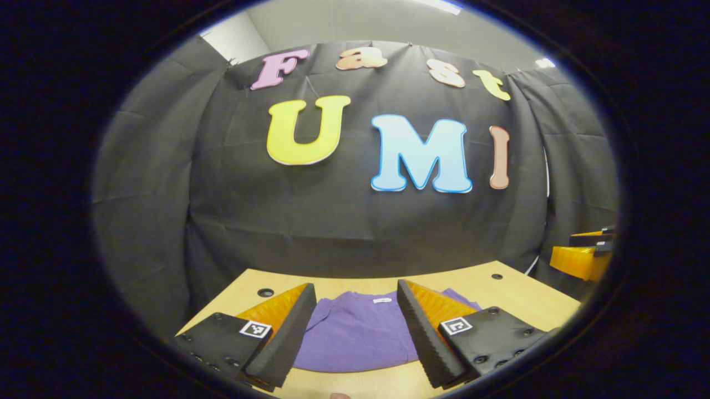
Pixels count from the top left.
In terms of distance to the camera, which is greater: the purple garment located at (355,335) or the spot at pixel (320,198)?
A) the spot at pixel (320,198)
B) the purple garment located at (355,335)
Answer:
A
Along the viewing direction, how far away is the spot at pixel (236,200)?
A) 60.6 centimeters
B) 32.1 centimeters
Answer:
A
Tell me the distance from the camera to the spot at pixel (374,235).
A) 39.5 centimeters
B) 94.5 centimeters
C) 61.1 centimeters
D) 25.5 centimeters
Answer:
C
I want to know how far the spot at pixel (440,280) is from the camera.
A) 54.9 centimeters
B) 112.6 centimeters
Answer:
A
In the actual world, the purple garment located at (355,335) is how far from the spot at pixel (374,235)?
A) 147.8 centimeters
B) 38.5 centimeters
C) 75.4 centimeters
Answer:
B
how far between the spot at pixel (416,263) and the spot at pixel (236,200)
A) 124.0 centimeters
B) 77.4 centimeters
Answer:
B
